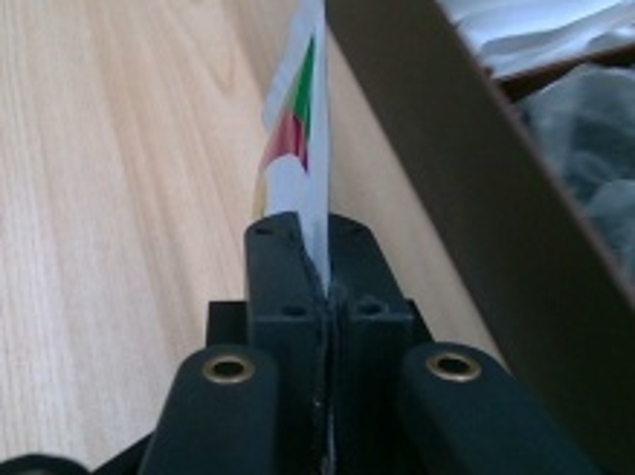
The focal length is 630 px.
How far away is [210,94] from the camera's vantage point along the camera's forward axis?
219mm

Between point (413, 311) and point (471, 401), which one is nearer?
point (471, 401)

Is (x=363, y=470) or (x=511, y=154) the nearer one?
(x=363, y=470)

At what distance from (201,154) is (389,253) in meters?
0.069

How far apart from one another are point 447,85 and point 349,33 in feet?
0.221

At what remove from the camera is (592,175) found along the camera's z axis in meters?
0.150

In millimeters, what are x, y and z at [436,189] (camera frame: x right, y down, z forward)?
(34, -14, 190)

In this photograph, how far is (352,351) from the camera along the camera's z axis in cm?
7.9

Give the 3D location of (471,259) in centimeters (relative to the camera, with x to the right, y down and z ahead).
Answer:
(4.2, 0.6, 18.2)

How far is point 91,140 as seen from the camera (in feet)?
0.677

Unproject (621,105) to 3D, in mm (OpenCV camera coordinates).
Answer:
(71, -31, 156)

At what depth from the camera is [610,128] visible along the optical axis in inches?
6.07

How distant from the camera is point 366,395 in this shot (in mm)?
80

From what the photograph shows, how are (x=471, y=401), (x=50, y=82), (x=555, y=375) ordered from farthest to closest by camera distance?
(x=50, y=82) → (x=555, y=375) → (x=471, y=401)

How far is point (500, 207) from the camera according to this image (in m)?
0.158

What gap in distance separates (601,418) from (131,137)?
0.518ft

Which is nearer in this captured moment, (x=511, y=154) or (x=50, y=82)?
(x=511, y=154)

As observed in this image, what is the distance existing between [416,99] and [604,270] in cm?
7.8

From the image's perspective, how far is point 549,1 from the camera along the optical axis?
173 millimetres

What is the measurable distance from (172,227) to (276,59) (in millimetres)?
78

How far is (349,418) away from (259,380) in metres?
0.017

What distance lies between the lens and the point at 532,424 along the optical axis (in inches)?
2.51

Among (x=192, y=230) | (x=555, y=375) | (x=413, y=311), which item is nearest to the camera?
(x=413, y=311)
